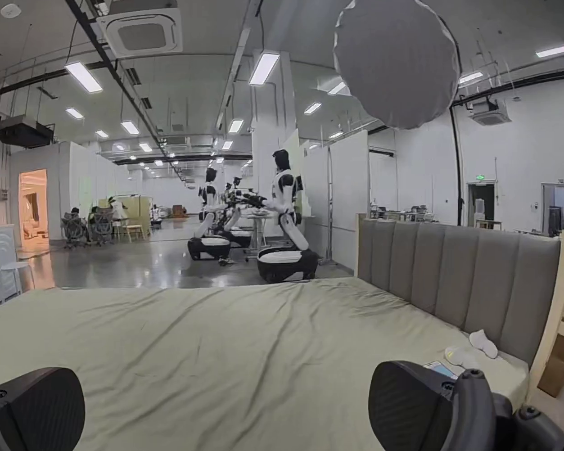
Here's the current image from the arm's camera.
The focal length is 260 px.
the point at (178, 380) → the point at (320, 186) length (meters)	3.99
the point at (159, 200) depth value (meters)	7.82
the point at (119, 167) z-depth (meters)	7.38
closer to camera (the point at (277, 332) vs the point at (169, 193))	point at (277, 332)
